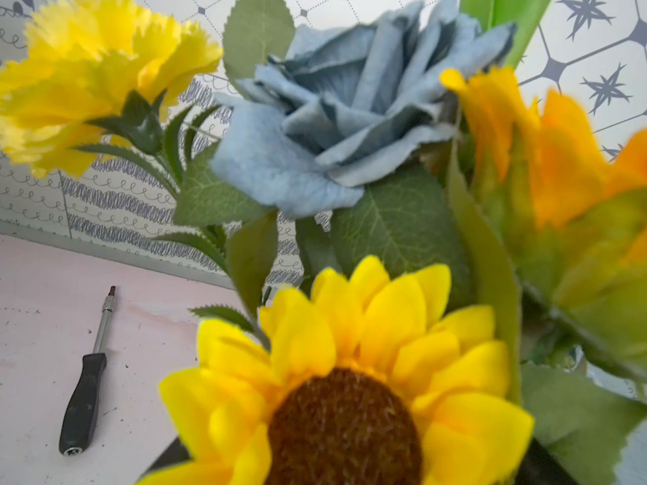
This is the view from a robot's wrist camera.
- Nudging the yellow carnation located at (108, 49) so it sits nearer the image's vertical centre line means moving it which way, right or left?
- Right.
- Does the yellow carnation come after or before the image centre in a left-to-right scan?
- Before.
